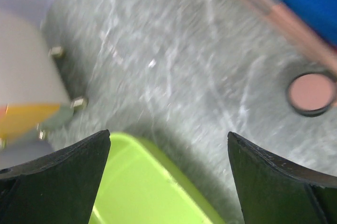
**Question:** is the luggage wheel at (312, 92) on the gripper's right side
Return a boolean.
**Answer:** true

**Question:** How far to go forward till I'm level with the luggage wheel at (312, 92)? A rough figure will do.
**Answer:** About 10cm, forward only.

